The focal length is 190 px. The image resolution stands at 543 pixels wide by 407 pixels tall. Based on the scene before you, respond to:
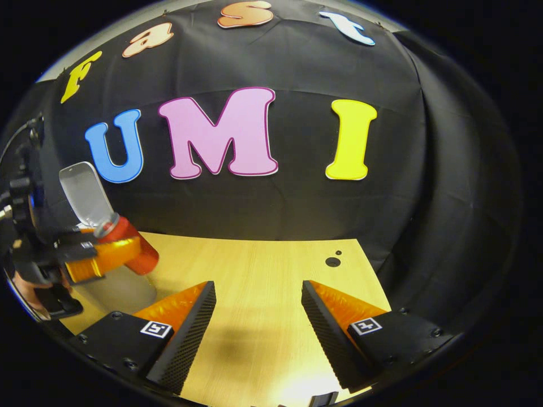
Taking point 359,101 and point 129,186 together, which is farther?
point 129,186

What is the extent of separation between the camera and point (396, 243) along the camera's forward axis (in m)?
0.75

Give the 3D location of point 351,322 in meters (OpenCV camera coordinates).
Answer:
(0.049, 0.075, 0.075)

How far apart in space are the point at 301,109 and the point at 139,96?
0.56 m

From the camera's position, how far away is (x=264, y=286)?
54.7 centimetres

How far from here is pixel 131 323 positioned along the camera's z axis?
0.05 m

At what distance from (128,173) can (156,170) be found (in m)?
0.14

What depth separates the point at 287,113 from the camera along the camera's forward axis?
0.49 m

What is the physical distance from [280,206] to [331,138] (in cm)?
33.4

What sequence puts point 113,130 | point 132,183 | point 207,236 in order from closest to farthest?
1. point 113,130
2. point 132,183
3. point 207,236

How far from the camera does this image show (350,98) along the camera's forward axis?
45.2 centimetres

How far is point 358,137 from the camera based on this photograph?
1.710ft

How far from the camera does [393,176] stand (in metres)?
0.59

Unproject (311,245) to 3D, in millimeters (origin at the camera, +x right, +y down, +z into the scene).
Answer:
(177, 206, 758)

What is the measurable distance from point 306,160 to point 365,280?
0.53 m

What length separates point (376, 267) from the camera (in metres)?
0.82

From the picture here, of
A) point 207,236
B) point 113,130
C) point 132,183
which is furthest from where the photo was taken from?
point 207,236

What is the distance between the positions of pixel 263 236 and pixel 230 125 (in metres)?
0.51

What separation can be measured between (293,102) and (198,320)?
59.0cm

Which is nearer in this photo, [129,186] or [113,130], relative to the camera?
[113,130]

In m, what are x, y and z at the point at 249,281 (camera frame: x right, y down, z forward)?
(-0.070, 0.302, 0.562)

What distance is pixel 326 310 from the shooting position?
94 mm

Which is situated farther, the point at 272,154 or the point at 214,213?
the point at 214,213
